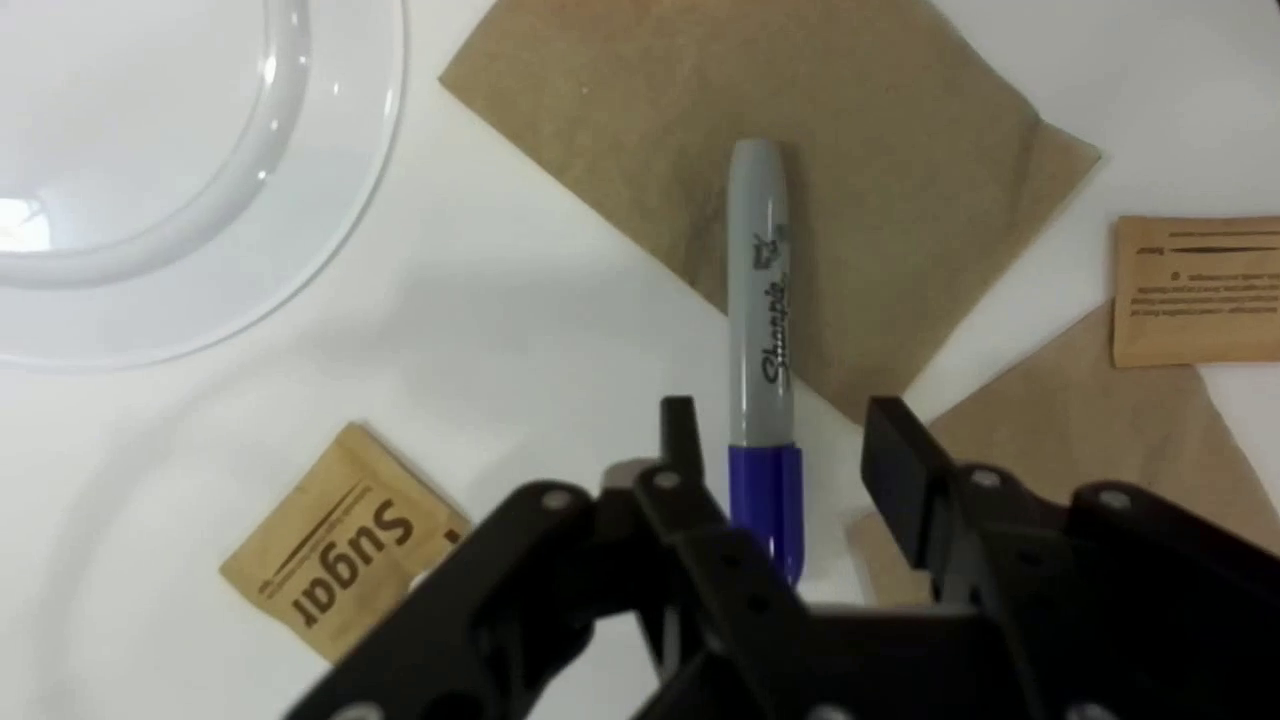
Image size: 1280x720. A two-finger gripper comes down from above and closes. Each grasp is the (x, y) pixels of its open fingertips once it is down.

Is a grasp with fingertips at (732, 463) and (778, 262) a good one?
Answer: No

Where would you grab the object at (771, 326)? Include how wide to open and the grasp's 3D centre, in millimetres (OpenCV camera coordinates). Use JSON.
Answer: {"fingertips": [[689, 356], [818, 346]], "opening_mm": 39, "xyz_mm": [32, -3, 220]}

